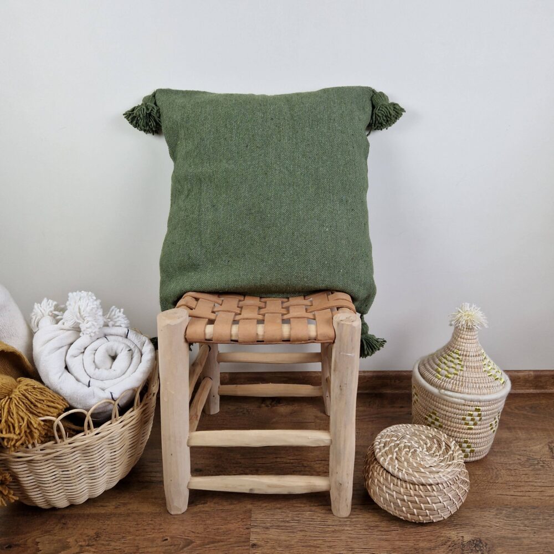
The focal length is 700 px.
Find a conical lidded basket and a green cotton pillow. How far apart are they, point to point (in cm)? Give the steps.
Conical lidded basket: pixel (461, 388), depth ~ 143.8 cm
Green cotton pillow: pixel (268, 190), depth ~ 134.9 cm
Gap in the image plane ~ 56.3 cm
Depth gap = 143.8 - 134.9 = 8.9 cm
Straight-line distance = sqrt(gap in the image plane**2 + depth gap**2) = sqrt(56.3**2 + 8.9**2) = 57.0 cm
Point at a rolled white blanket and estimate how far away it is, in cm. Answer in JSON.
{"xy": [90, 353], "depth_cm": 133.7}
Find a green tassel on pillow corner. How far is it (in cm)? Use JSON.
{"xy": [145, 116], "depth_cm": 146.0}
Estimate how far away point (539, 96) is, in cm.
152.2
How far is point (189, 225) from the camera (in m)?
1.364
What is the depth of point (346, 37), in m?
1.484
